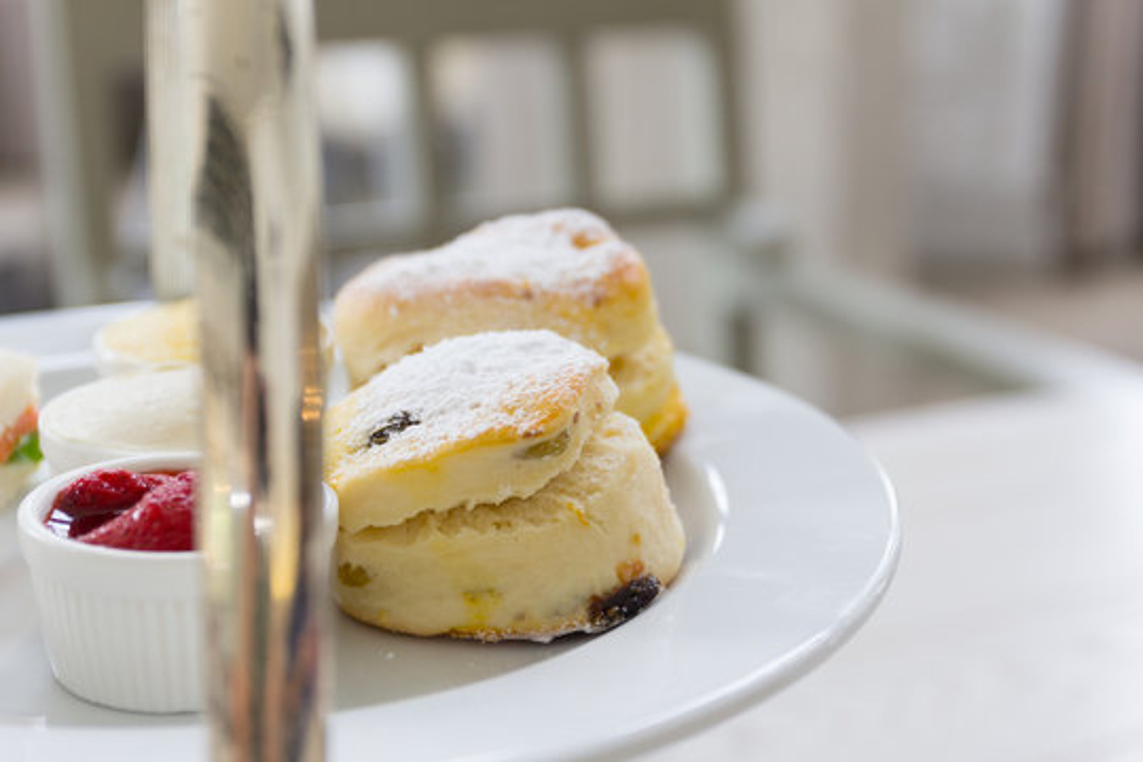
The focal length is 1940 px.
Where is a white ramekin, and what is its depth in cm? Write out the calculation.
Position in the image: (119, 606)
Edges: (64, 475), (166, 712)
Size in the image = √((166 − 64)² + (712 − 475)²) = 258 px
Physical size ≈ 4.2 cm
Distance from the camera = focal length × physical size ÷ size in the image = 1940 × 4.2 ÷ 258 = 31.6 cm
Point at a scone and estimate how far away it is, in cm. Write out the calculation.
Position in the image: (521, 295)
Edges: (352, 282), (665, 333)
Size in the image = √((665 − 352)² + (333 − 282)²) = 317 px
Physical size ≈ 6.6 cm
Distance from the camera = focal length × physical size ÷ size in the image = 1940 × 6.6 ÷ 317 = 40.4 cm
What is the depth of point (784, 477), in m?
0.357
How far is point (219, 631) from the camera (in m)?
0.235
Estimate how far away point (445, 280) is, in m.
0.400
